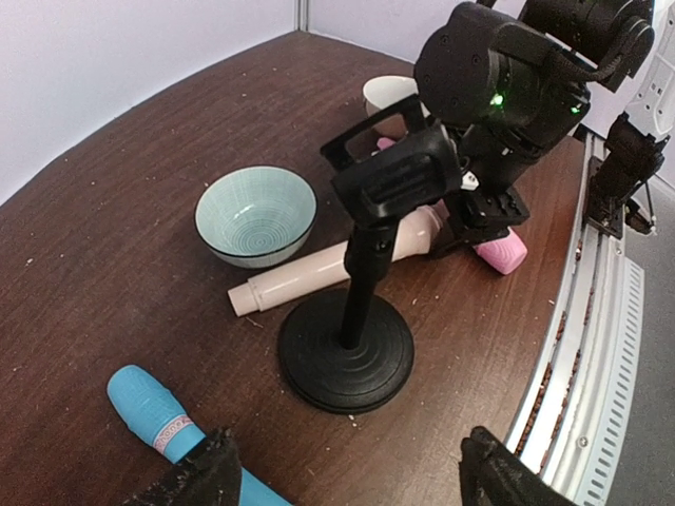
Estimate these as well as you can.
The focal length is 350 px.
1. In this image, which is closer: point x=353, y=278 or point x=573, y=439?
Point x=353, y=278.
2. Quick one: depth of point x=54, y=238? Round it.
34 cm.
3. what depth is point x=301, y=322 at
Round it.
30 cm.
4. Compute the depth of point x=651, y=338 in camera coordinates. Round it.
31 cm.
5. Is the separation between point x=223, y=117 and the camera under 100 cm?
Yes.
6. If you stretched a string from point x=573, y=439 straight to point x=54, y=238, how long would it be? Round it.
61 cm.
